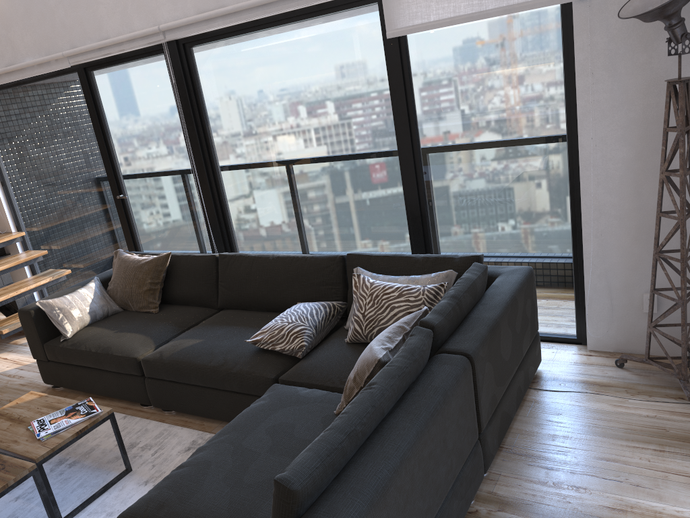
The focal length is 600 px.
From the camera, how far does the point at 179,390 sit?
323 cm

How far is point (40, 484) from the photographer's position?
8.10 feet

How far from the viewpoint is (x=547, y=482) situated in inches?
93.1

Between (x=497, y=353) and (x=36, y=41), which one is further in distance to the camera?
(x=36, y=41)

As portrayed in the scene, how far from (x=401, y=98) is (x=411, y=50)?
26 cm

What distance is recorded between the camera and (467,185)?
341 centimetres

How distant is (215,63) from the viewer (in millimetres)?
3985

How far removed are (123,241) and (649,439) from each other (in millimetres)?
4184

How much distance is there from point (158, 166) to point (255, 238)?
3.27 feet

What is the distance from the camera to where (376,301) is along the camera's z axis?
2871 millimetres

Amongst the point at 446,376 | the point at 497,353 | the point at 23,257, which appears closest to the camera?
the point at 446,376

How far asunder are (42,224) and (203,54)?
2665 mm

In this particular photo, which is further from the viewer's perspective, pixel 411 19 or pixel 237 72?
pixel 237 72

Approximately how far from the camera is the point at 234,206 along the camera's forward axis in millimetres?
4344

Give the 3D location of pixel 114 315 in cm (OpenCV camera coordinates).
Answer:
(-155, 32, 401)

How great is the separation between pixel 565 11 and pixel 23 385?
4.04 metres

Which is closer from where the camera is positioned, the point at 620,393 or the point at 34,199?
the point at 620,393

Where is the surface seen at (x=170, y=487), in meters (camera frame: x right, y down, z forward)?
(-0.62, 0.78, 2.11)

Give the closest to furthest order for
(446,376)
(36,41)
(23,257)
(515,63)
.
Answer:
(446,376) → (515,63) → (36,41) → (23,257)

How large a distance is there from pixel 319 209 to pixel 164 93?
146 centimetres

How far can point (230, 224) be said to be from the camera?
442 cm

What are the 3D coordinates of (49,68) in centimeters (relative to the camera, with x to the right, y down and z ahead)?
(-231, -156, 467)

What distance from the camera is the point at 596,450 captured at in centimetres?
250
